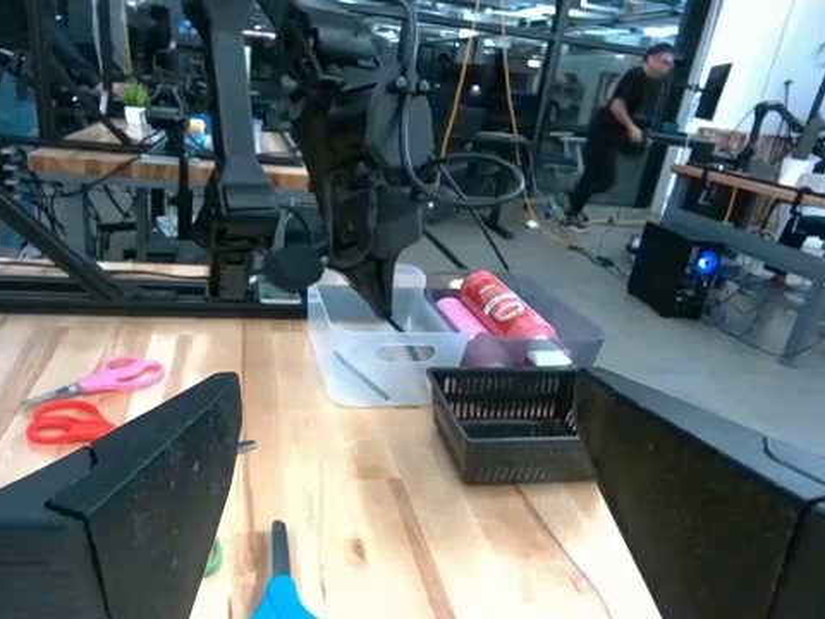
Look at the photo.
Query: Does the black tray at pixel (502, 410) lie closer than 300 millimetres to the tips of the claw?
Result: no
